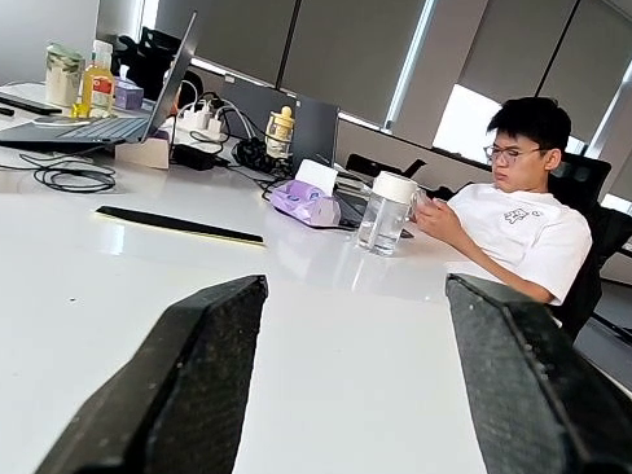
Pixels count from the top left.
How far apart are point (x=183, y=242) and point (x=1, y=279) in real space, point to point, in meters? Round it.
0.21 m.
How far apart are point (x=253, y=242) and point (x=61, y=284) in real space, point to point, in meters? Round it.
0.27 m.
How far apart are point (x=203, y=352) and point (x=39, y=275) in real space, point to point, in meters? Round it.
0.37 m.
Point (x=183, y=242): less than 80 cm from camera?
Yes.
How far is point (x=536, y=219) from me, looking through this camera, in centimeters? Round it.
99 cm.
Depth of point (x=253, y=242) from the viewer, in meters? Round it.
0.61 m.
